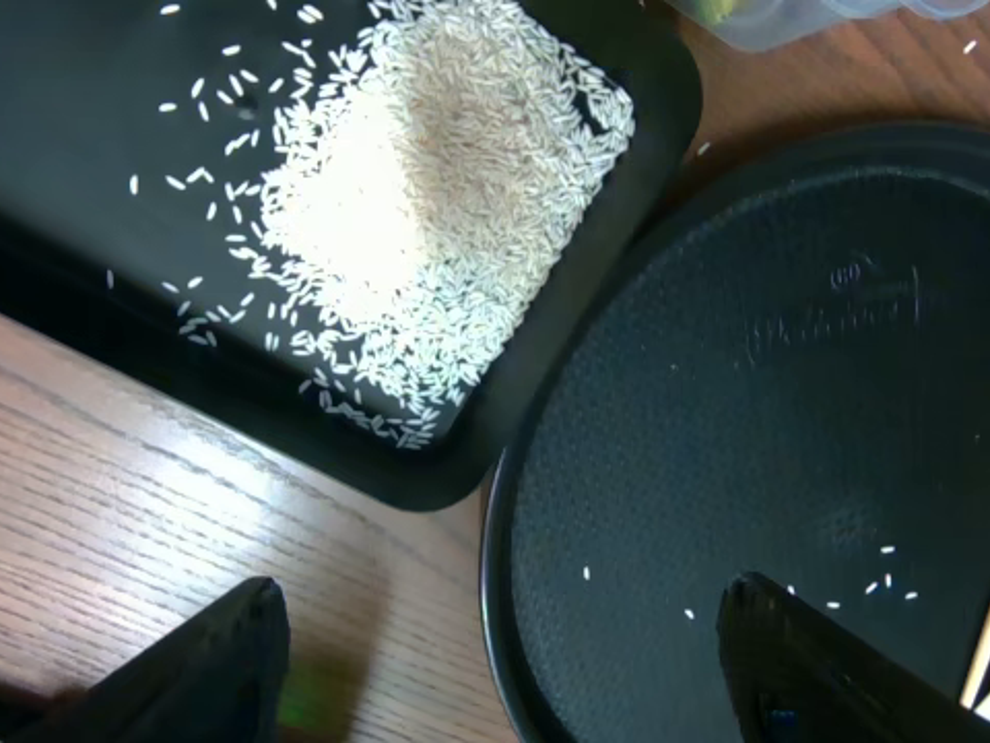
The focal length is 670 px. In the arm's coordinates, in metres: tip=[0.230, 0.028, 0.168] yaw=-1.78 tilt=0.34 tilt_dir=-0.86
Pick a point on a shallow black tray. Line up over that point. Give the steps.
Shallow black tray: at (3, 126)
Spot straight below the gripper: (411, 374)
Gap right in the image ≈ -0.135 m
Gap up in the image ≈ 0.088 m
Image right, in the arm's axes = (cos(yaw), sin(yaw)) = (cos(-1.78), sin(-1.78)) = (-0.208, -0.978)
Image up, in the arm's axes = (-sin(yaw), cos(yaw)) = (0.978, -0.208)
Move = gap right × image right + gap up × image up = -0.135 × (-0.208, -0.978) + 0.088 × (0.978, -0.208) = (0.114, 0.114) m
Goal = tip + move = (0.230, 0.028) + (0.114, 0.114) = (0.344, 0.142) m
Distance to move = √(0.114² + 0.114²) = 0.161 m
Lined up before the move (within 0.02 m)? 0.161 ≥ 0.02, so no
